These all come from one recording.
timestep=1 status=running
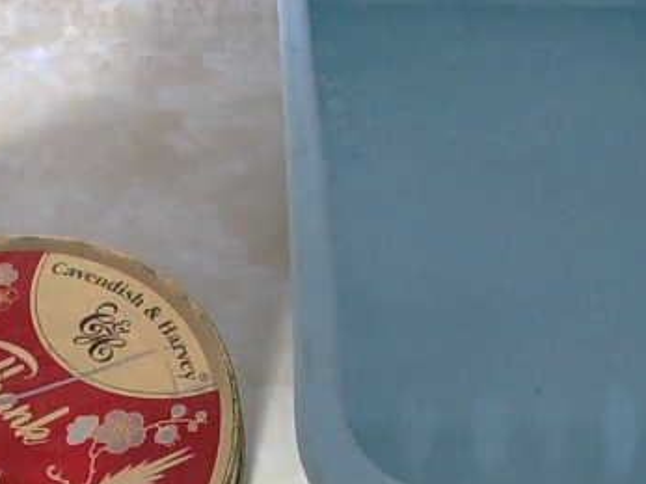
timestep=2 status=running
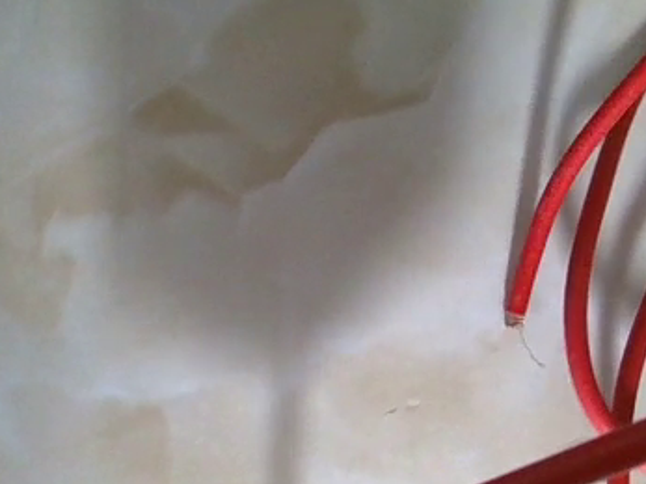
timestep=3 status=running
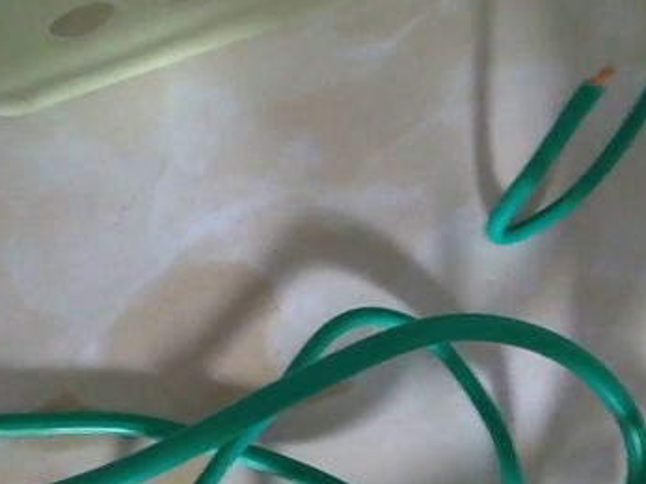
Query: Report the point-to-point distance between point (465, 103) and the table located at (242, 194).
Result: 1.5 inches.
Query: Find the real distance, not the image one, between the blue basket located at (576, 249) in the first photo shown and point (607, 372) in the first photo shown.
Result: 1.8 inches.
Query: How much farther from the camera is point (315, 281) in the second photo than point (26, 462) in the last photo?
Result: 0.8 inches.
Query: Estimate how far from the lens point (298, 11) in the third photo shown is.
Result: 4.4 inches.
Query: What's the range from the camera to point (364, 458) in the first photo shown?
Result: 3.0 inches.
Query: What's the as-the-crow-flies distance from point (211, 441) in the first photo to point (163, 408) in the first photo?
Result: 0.5 inches.
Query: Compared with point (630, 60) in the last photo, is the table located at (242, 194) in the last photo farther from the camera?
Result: No.
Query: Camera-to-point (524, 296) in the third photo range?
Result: 4.5 inches.
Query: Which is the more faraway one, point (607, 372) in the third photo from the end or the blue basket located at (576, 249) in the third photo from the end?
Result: The blue basket located at (576, 249) in the third photo from the end.
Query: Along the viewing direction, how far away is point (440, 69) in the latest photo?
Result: 4.7 inches.
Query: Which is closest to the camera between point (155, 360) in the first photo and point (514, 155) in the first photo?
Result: Point (155, 360) in the first photo.
